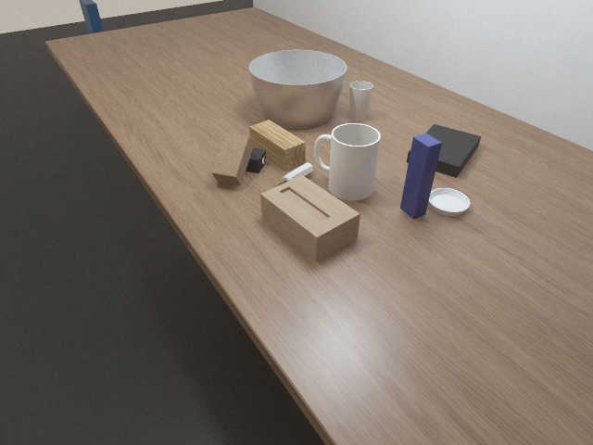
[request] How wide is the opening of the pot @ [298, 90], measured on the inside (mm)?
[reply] 215 millimetres
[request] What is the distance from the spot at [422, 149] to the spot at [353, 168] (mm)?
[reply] 122 millimetres
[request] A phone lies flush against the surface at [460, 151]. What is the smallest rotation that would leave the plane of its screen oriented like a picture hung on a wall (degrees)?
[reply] 90°
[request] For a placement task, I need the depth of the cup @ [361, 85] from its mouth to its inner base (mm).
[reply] 78 millimetres
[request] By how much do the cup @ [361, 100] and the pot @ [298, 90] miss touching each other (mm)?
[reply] 14 millimetres
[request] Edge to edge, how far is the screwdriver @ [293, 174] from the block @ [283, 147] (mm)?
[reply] 21 millimetres
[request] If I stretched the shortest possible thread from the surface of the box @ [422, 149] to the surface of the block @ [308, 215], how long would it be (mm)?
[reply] 109 millimetres
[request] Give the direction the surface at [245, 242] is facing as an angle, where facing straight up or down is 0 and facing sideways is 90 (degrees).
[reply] 0°
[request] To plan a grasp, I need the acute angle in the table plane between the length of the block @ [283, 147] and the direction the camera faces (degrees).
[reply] 38°
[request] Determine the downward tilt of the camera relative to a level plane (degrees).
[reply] 39°
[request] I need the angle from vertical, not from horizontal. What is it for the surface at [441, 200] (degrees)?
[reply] 89°
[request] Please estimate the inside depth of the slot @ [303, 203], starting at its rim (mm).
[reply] 6 millimetres
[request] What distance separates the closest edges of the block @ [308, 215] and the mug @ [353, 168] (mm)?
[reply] 49 millimetres
